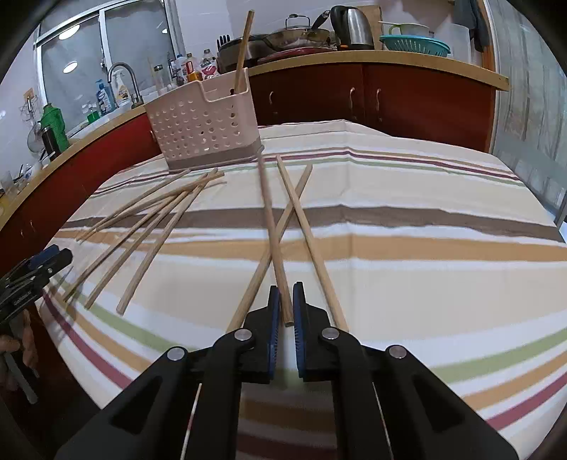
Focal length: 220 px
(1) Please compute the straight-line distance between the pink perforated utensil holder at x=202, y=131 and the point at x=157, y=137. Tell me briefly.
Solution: Just about 10.2 cm.
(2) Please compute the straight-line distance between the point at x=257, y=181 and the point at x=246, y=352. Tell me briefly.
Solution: Just about 21.4 cm.
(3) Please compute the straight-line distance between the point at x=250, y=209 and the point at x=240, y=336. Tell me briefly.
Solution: Just about 15.2 cm.
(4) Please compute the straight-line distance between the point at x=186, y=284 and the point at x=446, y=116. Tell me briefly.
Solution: Just about 64.8 cm.
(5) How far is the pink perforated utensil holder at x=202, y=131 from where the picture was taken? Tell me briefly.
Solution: It's 28.7 cm away.
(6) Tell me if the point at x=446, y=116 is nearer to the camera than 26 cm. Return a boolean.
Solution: False
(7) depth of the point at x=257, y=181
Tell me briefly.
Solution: 25.5 cm, roughly.
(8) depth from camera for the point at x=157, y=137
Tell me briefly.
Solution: It's roughly 30.8 cm from the lens.
